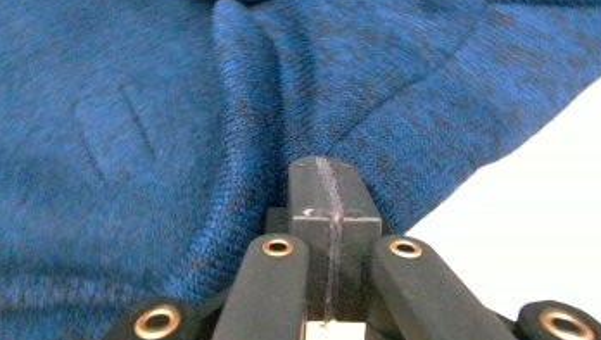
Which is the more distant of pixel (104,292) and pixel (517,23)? pixel (517,23)
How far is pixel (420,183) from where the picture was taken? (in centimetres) 11.7
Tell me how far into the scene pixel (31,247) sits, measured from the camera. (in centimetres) 11.2
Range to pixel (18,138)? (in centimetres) 13.9
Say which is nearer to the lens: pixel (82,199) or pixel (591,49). pixel (82,199)
